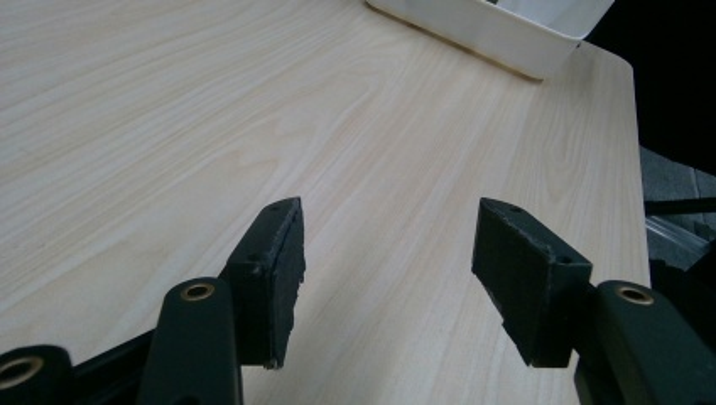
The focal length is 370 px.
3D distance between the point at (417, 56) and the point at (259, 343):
328 mm
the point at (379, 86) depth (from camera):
297 mm
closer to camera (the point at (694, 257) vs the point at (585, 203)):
the point at (585, 203)
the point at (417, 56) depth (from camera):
346 mm
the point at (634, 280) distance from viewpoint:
227 mm
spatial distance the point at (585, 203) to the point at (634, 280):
62 mm
